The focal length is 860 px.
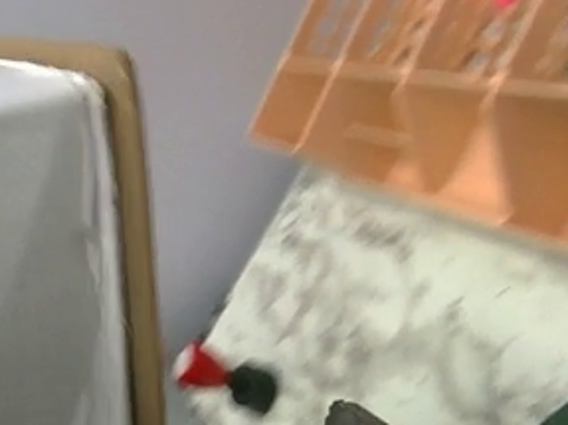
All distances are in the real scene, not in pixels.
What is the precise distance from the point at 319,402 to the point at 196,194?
260 mm

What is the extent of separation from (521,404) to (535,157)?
133 mm

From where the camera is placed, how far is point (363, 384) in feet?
1.952

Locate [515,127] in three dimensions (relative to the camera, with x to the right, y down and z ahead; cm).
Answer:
(11.7, -4.3, 48.0)

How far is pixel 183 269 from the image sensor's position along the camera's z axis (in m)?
0.824

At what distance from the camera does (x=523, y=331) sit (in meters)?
0.507

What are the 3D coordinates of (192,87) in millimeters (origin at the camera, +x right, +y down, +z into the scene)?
(-83, -108, 767)

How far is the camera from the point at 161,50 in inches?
29.37

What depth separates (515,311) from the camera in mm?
517

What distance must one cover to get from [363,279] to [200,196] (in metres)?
0.221

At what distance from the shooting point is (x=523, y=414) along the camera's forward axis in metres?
0.483

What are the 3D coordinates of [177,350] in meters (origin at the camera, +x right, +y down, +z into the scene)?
(-0.108, 0.139, 0.849)

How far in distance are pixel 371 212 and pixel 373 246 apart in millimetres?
29

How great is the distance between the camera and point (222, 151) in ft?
2.619

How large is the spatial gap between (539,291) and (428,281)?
8.8cm

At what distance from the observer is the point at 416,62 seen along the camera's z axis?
1.767 ft

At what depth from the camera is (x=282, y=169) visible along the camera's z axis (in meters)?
0.827
